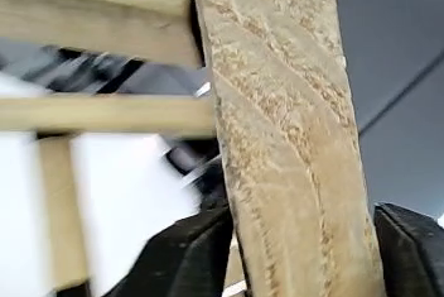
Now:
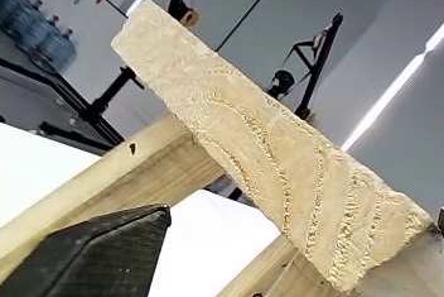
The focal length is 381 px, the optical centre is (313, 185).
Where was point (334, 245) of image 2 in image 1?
moved
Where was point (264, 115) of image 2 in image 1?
moved
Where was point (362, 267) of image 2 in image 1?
moved
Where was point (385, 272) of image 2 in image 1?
moved
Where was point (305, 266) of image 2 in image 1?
moved
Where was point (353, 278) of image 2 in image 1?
moved
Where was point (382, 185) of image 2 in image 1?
moved
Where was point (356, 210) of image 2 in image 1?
moved
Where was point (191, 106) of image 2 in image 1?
moved
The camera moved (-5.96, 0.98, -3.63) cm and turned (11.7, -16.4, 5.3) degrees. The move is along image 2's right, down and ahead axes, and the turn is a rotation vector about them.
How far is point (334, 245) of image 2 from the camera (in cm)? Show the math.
In image 1: it moved, so can't triangulate
Depth ≈ 9.2 cm
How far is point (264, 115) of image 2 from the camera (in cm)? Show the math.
In image 1: it moved, so can't triangulate
Depth ≈ 11.6 cm
